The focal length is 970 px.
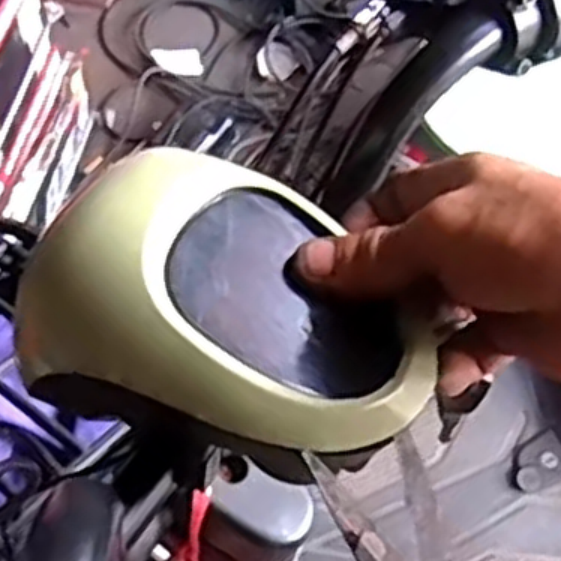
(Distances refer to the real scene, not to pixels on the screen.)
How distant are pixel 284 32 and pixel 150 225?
128.1cm

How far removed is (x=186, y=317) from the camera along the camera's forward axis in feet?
1.082

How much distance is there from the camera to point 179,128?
4.801 feet

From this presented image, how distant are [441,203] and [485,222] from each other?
0.020m

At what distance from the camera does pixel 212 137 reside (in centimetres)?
147.6

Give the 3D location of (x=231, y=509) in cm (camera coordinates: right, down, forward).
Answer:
(-2.2, 10.3, 43.8)

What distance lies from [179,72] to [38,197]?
13.91 inches

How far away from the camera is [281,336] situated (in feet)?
1.124

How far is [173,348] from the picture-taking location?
328mm

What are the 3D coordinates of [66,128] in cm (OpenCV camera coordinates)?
(-30.3, -21.6, 136.6)

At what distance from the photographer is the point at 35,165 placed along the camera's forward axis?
51.90 inches

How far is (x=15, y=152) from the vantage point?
1.286 m

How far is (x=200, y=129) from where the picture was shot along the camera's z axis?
1.471 m

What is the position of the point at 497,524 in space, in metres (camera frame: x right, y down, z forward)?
(0.216, 0.243, 0.982)

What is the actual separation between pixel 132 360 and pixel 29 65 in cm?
103.4

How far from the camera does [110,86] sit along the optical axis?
5.113ft

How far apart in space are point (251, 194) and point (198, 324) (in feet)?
0.206

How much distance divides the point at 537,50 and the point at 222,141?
3.547ft
